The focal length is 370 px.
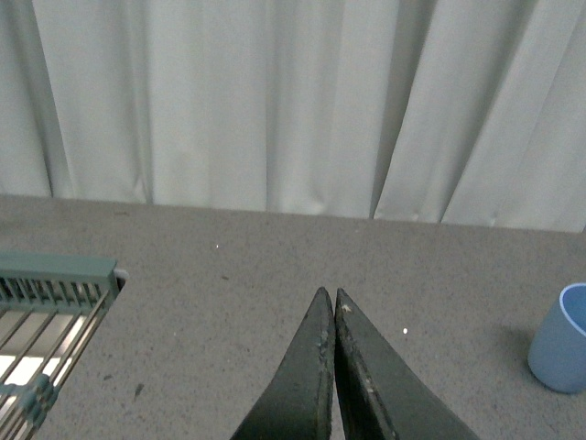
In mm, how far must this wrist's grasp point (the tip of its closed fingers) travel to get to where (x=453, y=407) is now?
356

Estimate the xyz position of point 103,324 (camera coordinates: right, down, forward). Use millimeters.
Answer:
(-227, 118, 434)

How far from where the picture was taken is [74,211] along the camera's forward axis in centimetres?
63.0

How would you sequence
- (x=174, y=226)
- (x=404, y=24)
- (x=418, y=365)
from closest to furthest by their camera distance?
(x=418, y=365), (x=404, y=24), (x=174, y=226)

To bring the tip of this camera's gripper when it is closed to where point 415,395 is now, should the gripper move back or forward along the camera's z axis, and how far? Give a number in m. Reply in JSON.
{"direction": "back", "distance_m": 0.039}

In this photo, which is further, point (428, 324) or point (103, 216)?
point (103, 216)

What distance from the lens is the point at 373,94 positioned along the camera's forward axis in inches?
21.50

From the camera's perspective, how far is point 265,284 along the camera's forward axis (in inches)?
19.90

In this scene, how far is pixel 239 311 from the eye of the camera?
0.462 metres

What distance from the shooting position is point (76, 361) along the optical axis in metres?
0.411

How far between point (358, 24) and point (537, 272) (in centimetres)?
46.6

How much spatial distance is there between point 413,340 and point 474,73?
0.398m

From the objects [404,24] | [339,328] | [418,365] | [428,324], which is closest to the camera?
[339,328]

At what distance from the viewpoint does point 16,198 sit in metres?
0.653

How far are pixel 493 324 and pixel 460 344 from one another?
68mm

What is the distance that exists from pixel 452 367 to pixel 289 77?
44.9 cm

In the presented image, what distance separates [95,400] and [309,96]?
477 millimetres

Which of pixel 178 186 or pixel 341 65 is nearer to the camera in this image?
pixel 341 65

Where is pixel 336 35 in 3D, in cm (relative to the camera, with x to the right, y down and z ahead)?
(6.2, -26.8, 51.2)

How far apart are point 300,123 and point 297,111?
2.0 centimetres

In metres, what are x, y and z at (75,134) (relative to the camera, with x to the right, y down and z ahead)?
(-0.359, -0.151, 0.600)

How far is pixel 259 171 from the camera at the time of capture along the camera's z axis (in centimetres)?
62.5

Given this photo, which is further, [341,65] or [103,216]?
[103,216]

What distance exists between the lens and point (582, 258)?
61.2cm

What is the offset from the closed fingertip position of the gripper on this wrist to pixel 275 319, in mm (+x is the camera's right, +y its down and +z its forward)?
(-30, 95, 352)

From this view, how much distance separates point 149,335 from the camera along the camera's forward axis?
42.3 centimetres

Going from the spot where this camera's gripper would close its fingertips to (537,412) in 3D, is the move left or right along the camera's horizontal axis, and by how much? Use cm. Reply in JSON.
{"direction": "right", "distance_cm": 24.6}
